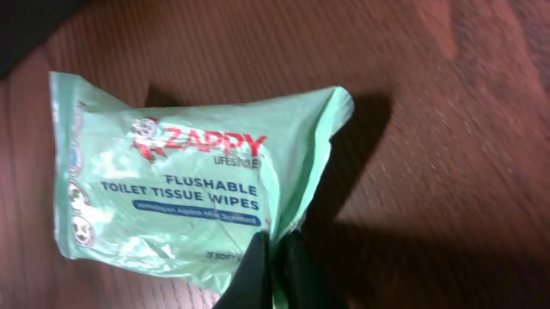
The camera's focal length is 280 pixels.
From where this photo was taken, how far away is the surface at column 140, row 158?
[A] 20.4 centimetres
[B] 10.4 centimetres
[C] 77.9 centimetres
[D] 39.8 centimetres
B
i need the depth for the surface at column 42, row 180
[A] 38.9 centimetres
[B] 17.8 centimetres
B
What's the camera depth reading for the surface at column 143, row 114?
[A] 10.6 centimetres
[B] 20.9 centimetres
A
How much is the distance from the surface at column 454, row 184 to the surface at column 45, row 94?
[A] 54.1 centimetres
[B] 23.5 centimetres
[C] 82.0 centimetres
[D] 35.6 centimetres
B
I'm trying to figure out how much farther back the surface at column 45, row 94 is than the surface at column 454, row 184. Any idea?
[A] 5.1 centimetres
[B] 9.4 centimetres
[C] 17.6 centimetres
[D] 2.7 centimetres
B
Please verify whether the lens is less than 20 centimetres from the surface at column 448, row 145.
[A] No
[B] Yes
B
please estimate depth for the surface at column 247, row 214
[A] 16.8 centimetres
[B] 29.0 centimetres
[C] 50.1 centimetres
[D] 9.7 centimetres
D
